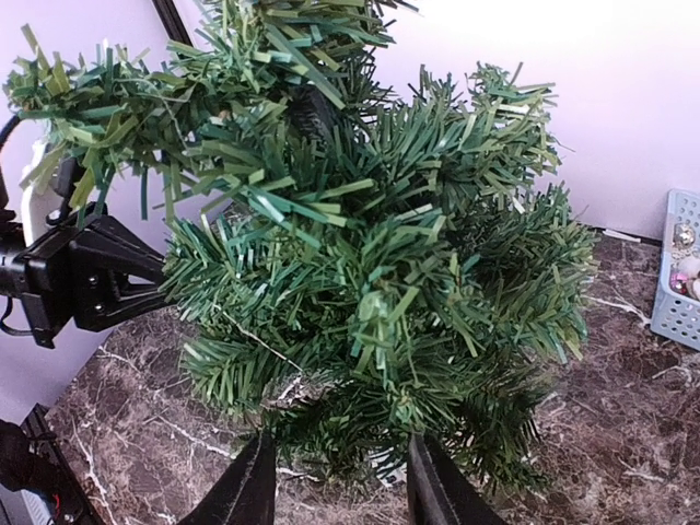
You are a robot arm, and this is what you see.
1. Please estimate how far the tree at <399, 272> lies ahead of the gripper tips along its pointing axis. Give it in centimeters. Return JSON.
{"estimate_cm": 3}
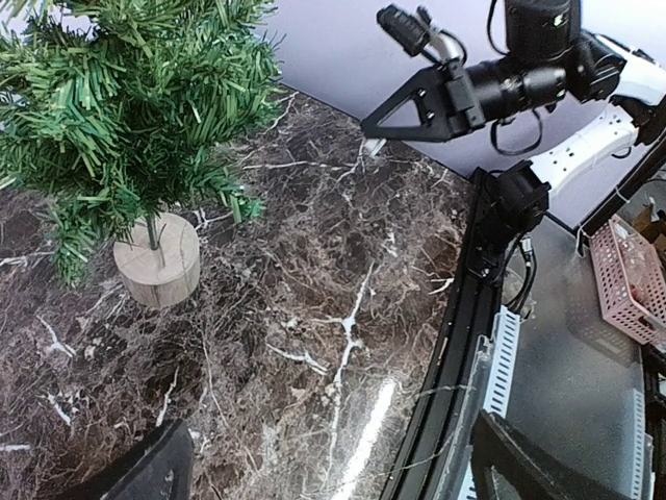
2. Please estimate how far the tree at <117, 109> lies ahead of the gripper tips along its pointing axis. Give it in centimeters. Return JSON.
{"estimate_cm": 11}
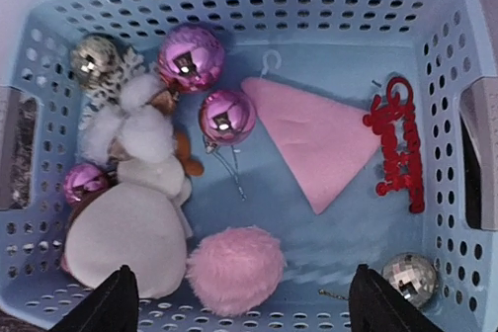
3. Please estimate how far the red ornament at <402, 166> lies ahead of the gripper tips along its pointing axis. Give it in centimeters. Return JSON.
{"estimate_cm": 12}
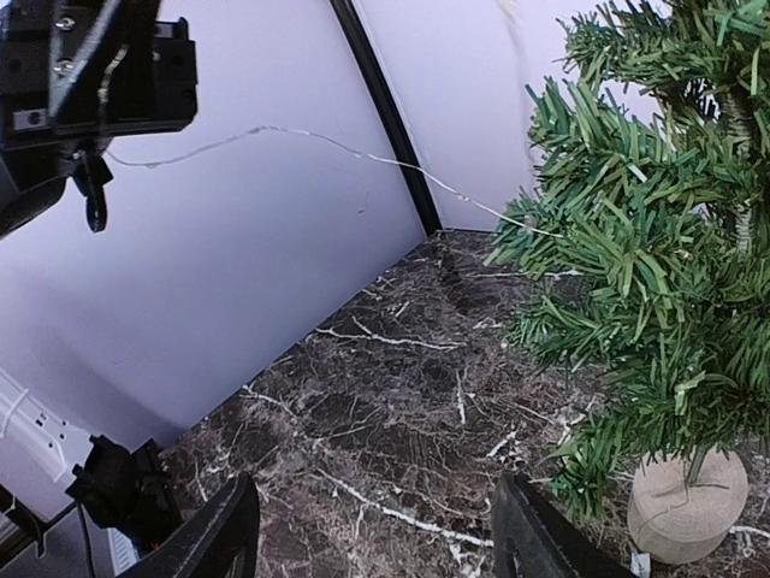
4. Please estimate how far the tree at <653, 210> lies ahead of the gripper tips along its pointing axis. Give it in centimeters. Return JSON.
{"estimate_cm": 5}
